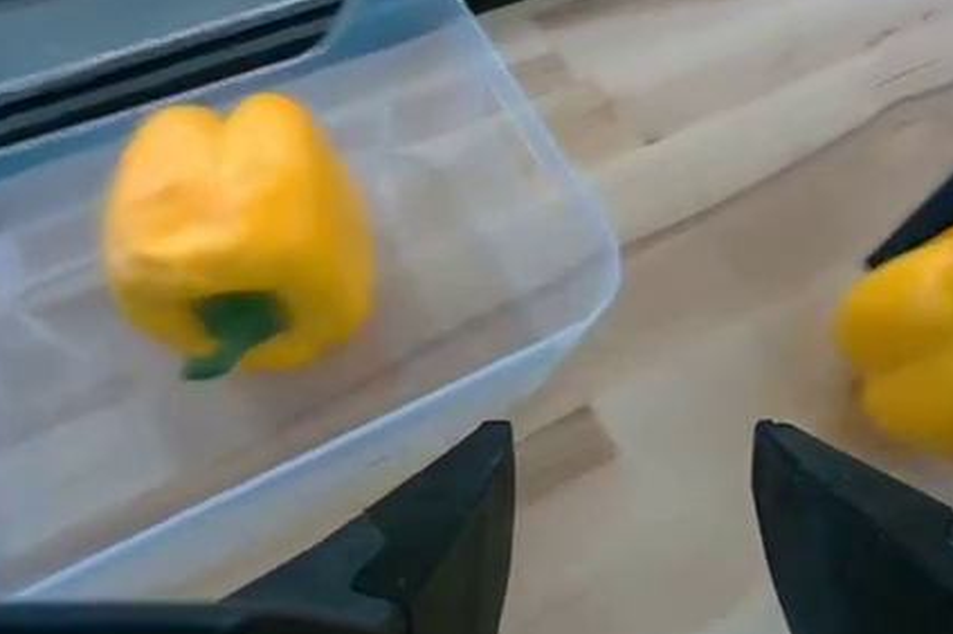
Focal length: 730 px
How much reach is still needed along the approach axis to get level with the green stem located at (241, 315) (centimetres)? No need to be exact. Say it as you would aloud.
ten centimetres
Right or left: which way to slide the gripper toward the green stem located at (241, 315)?
left
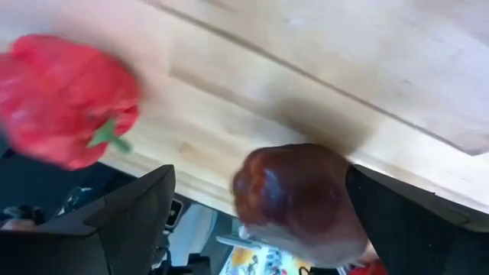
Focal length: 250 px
Right or left: which way to slide the gripper toward the red pepper located at (70, 90)?
left
